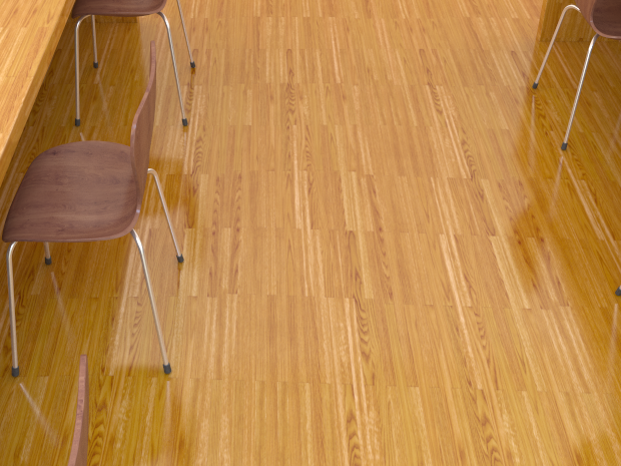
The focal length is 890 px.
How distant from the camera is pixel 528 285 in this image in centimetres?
242

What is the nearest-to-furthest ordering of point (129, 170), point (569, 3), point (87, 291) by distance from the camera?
point (129, 170)
point (87, 291)
point (569, 3)

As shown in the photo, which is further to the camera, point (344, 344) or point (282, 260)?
point (282, 260)

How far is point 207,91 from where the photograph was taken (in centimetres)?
321

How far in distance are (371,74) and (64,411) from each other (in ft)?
5.91

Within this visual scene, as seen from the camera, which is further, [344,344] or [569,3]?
[569,3]

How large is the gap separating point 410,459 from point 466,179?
3.63 ft

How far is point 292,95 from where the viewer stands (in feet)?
10.5

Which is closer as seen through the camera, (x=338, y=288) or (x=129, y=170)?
(x=129, y=170)

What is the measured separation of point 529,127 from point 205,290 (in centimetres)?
134

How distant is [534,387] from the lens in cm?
214

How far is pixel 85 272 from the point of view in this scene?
2438mm

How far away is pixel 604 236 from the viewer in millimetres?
2594

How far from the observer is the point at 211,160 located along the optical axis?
9.40ft

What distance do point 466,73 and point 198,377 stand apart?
1753 mm

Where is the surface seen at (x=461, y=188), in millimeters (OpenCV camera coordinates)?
(472, -138, 2768)

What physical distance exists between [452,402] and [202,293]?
0.72 metres

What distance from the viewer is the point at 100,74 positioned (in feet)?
10.8

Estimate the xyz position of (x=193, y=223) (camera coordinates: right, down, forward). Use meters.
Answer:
(-0.34, -0.03, 2.61)

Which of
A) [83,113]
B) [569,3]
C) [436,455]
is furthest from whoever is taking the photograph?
[569,3]

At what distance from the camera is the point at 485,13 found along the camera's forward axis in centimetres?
376

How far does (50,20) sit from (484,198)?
1354 mm

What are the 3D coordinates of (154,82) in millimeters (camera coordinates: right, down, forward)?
(-332, -321, 1898)
